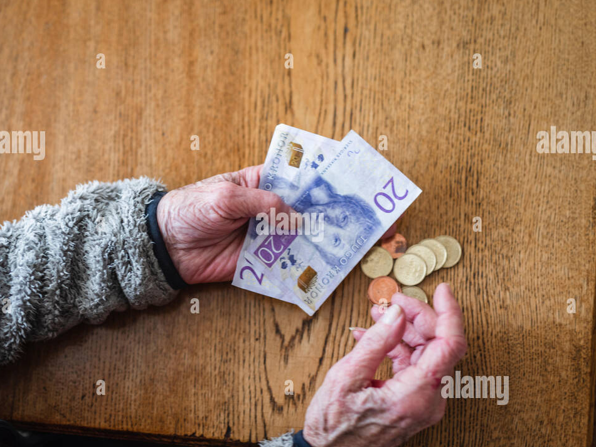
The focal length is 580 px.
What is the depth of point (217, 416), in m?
0.40
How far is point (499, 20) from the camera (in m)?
0.43
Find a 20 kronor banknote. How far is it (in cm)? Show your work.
Position in the image: (327, 211)
Edges: (267, 294), (368, 144)
Apparent size = sqrt((368 - 267)^2 + (294 - 144)^2) = 181 px
Real size ≈ 12.9 cm
Depth = focal length * real size / apparent size = 580 * 12.9 / 181 = 41.3 cm
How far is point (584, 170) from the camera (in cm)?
41.6
